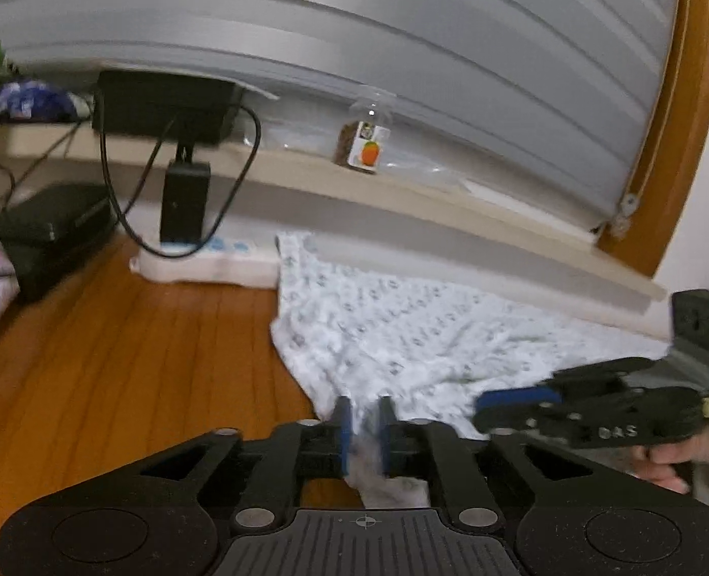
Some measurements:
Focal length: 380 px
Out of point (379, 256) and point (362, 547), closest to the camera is point (362, 547).
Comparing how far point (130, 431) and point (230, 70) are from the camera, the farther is point (230, 70).
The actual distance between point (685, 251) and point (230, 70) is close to 87.1 cm.
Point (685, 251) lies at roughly 57.0 cm from the camera.
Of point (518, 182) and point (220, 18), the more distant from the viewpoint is point (518, 182).
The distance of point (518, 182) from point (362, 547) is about 56.8 cm.
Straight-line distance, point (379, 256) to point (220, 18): 34.2 cm.
